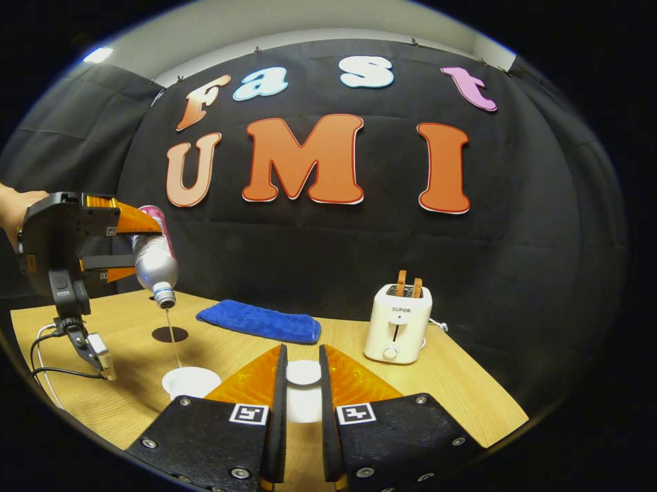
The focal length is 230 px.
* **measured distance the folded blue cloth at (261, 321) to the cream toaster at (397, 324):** 36.4 cm.
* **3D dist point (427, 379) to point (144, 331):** 64.7 cm.
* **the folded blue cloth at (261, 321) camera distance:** 54.1 cm.
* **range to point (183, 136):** 65.8 cm.
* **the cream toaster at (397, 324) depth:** 36.8 cm.
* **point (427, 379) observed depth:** 30.3 cm.
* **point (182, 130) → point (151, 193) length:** 35.1 cm.
